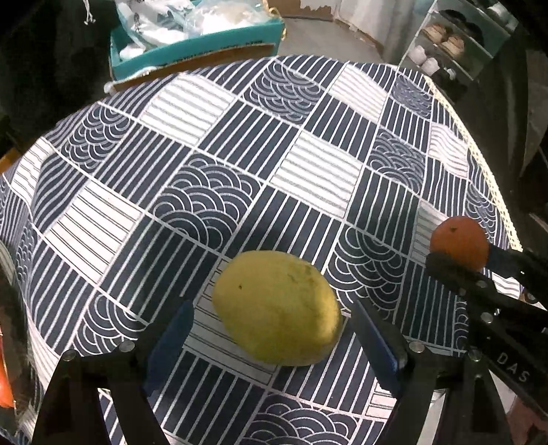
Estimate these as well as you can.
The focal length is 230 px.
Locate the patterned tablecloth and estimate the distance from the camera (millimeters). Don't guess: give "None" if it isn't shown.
[213, 165], 187 mm
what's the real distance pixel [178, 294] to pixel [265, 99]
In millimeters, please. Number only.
200
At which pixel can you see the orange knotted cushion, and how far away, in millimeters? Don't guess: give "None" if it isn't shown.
None
